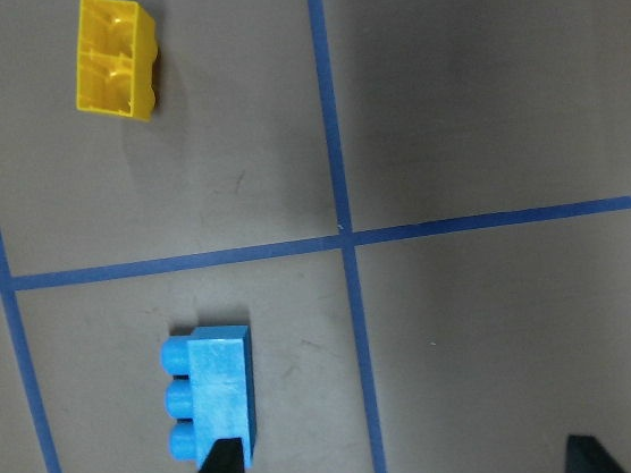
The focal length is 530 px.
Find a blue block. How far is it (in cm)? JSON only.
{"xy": [212, 400], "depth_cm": 36.3}
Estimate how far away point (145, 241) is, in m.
0.37
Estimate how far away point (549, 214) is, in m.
0.40
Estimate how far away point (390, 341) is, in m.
0.40
